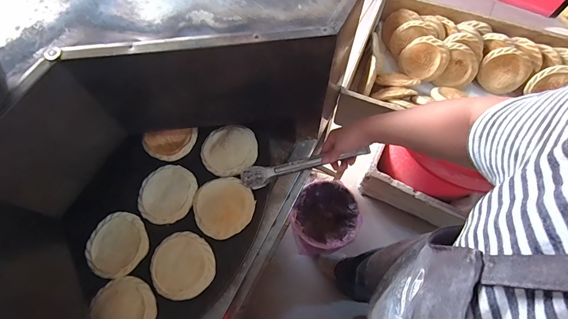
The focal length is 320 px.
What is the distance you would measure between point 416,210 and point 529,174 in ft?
3.52

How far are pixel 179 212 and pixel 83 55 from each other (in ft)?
1.19

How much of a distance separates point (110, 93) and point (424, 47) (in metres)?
0.85

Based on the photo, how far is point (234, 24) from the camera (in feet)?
1.70

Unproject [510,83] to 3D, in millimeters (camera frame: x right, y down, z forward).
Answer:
(664, -224, 943)

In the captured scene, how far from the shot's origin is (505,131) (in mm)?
297

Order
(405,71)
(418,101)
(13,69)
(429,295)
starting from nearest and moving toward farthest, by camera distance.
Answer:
(429,295) < (13,69) < (418,101) < (405,71)

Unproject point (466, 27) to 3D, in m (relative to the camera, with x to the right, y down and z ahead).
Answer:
(0.541, -0.392, 0.956)

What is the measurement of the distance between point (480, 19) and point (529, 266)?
0.97 meters

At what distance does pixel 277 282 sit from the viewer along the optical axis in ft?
4.11

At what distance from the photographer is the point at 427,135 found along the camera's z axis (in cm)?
48.7

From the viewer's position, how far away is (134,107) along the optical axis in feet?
2.16

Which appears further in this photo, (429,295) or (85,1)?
(85,1)

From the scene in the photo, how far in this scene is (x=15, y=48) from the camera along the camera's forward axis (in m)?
0.51

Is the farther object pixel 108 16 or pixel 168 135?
pixel 168 135

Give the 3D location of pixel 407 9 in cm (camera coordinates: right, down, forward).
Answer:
(37.7, -45.8, 98.3)

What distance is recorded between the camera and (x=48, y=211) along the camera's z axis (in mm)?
628

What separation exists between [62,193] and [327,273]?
937 mm

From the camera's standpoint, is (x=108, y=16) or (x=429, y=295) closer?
(x=429, y=295)

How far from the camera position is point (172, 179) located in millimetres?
737

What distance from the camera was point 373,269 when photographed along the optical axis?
80.8 cm

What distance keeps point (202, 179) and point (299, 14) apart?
42.1cm

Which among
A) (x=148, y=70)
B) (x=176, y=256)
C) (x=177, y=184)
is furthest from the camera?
(x=177, y=184)
